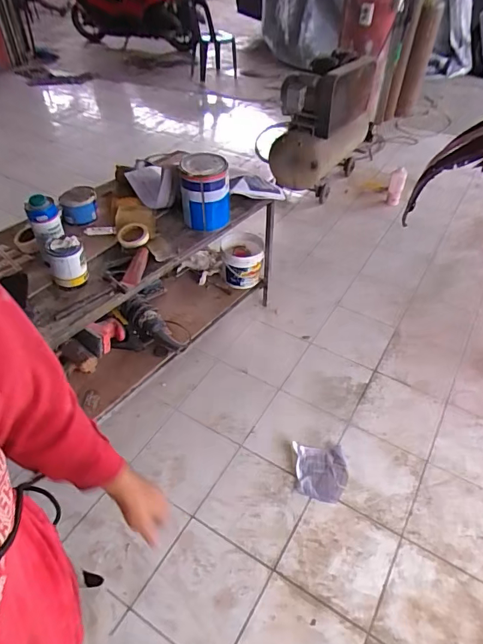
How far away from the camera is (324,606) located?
4.039 ft

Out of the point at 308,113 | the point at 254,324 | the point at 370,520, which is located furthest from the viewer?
the point at 308,113

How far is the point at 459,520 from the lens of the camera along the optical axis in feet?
4.602

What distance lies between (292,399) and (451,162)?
138.3cm

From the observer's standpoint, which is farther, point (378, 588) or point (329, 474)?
point (329, 474)

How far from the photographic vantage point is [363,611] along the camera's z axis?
48.01 inches

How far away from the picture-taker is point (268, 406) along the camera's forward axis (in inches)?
66.76

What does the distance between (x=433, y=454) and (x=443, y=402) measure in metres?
0.249

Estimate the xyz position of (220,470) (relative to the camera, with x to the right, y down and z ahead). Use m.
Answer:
(-0.073, 0.520, 1.514)

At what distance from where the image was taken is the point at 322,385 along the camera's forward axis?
5.830 ft

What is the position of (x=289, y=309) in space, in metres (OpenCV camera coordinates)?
(0.233, -0.062, 2.091)

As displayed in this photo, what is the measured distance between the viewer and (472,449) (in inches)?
61.76

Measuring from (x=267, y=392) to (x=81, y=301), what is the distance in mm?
842

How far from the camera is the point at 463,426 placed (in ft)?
5.337

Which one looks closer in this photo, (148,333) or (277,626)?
(277,626)

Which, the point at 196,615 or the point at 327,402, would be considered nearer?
the point at 196,615

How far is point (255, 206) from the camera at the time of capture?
1.644m

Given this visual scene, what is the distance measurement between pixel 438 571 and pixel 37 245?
61.32 inches

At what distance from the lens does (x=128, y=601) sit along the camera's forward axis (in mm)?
1234

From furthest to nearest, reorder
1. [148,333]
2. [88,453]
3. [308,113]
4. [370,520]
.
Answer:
1. [308,113]
2. [148,333]
3. [370,520]
4. [88,453]

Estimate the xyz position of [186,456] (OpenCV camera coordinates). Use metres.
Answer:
(-0.197, 0.484, 1.552)

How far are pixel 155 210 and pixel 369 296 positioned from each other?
3.834 feet

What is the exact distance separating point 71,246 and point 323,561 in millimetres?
1188
